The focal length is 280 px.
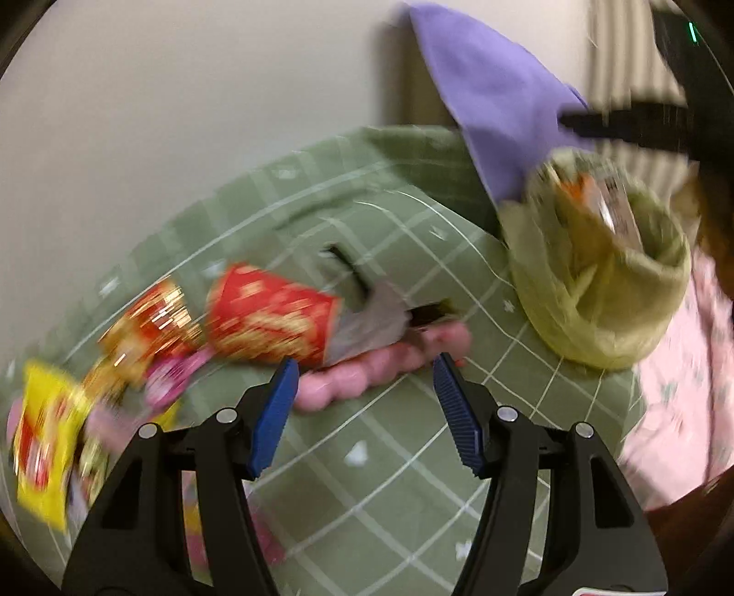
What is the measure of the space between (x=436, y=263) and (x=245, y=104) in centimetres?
23.4

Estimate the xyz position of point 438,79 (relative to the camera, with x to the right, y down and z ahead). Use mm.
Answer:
(86, -249, 252)

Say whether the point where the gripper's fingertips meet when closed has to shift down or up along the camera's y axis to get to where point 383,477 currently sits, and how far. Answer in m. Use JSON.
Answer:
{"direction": "down", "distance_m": 0.076}

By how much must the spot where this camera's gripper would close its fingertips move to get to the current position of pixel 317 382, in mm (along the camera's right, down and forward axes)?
(-30, 21, 41)

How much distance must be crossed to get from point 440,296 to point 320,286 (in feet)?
0.338

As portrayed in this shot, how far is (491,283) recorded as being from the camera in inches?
9.71

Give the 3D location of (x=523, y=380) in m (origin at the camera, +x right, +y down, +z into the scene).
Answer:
(0.124, 0.068, 0.190)

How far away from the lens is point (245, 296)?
17.6 cm

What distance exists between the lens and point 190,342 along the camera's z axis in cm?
19.4

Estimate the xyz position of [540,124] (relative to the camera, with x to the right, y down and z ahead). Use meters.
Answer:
(0.262, -0.253, 0.306)

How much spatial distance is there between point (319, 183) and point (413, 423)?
0.732 feet

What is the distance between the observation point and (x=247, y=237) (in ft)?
0.753

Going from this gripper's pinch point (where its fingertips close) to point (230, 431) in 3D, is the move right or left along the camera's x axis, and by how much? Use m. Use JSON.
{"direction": "left", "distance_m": 0.037}

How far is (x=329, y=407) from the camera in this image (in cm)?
17.9

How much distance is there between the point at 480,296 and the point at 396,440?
145 mm

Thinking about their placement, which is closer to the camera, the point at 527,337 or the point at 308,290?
the point at 308,290

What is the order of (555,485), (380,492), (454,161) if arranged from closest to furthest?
(555,485) → (380,492) → (454,161)

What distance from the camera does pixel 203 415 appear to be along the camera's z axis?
16.6 cm

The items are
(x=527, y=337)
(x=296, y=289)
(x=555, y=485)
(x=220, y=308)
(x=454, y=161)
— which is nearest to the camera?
(x=555, y=485)

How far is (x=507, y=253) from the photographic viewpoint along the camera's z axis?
0.865ft

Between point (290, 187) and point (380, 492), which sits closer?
point (380, 492)

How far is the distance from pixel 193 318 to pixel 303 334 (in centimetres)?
11.5

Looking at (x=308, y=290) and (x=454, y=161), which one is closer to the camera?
(x=308, y=290)

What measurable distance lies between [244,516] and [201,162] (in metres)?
0.265

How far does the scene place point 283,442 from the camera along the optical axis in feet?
0.521

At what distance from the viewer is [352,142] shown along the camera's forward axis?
27.4cm

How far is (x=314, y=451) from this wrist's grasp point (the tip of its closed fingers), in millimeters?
76
